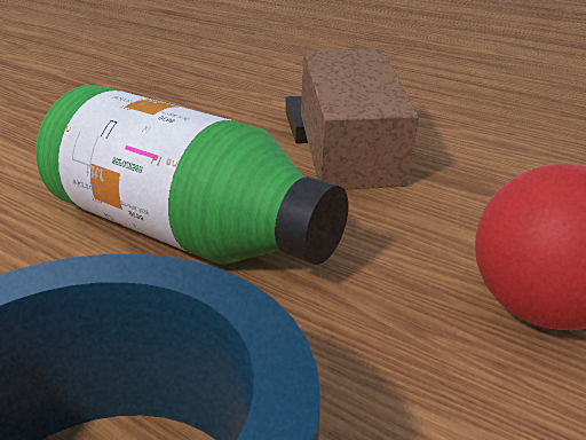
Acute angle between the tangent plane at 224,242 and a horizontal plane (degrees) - 74 degrees
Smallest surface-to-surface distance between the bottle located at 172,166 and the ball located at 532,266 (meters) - 0.05 meters
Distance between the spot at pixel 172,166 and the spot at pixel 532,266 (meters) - 0.13 meters
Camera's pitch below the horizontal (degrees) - 30 degrees
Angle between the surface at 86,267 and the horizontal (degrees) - 0 degrees
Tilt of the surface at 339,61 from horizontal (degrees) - 10 degrees
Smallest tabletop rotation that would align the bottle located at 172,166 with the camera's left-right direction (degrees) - 34 degrees
